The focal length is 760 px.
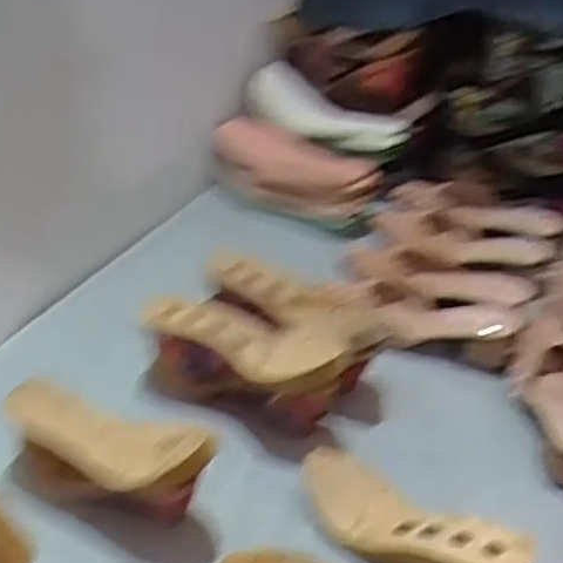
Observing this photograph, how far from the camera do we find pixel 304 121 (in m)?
1.264

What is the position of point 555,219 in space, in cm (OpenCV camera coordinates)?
(37.6, -8.1, 113.3)

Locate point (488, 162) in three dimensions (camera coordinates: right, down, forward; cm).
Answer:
(30.3, -17.2, 120.8)

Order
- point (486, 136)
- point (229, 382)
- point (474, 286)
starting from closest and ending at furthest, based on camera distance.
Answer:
point (229, 382) < point (474, 286) < point (486, 136)

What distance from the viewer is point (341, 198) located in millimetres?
1132

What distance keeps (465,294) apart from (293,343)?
0.300 metres

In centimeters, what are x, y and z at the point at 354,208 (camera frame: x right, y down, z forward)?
(10.4, -10.4, 115.2)

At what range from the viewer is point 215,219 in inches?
47.60

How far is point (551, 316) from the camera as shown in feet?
3.323

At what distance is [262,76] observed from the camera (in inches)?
46.03

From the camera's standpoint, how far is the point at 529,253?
107.6cm

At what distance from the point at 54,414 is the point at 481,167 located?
771mm

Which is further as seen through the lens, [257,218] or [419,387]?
[257,218]

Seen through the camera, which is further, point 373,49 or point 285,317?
point 373,49

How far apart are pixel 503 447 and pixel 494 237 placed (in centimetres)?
35.9

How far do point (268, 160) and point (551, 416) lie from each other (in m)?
0.575

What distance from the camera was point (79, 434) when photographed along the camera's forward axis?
722mm

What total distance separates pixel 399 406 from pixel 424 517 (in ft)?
0.597

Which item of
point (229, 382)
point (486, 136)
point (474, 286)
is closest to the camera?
point (229, 382)

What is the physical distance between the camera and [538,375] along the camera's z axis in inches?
37.25

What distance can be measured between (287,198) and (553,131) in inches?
14.60

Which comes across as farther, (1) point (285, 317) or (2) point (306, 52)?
(2) point (306, 52)

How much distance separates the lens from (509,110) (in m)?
1.157
